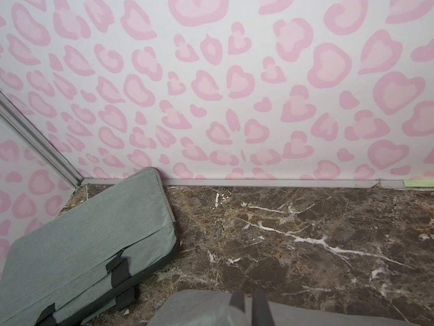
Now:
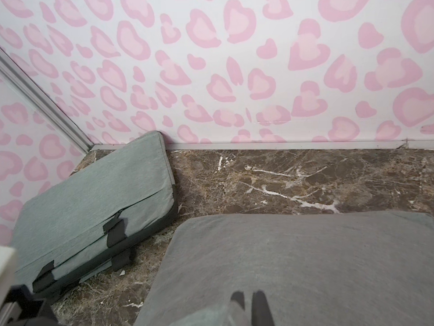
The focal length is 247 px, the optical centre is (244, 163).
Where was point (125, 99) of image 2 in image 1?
[124, 138]
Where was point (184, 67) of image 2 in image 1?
[186, 114]
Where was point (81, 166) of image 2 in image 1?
[73, 202]
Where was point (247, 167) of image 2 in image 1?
[242, 204]
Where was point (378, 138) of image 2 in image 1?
[356, 177]
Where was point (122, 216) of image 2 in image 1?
[125, 254]
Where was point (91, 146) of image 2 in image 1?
[81, 180]
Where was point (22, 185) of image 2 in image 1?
[9, 223]
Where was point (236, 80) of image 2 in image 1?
[234, 127]
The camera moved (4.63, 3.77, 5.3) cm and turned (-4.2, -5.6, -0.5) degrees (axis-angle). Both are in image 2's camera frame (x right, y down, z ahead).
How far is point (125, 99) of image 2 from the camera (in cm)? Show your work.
In image 1: (124, 138)
Lens distortion: small
With the camera's turn undone = (124, 138) rotated by (4.2, 5.6, 0.5) degrees = (152, 120)
Parallax in x = 152 − 125 = 27 px
Pixels from centre = 152 − 244 = -92 px
Depth = (focal length × move right − pixels from centre × move ahead) ÷ parallax = (247 × 4.63 − (-92) × 5.3) ÷ 27 = (1143.61 − (-487.6)) ÷ 27 = 1631.21 ÷ 27 = 60.4 cm
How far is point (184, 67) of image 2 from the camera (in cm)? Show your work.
In image 1: (186, 114)
Lens distortion: small, but non-square pixels can throw off triangulation
Depth ≈ 49.4 cm
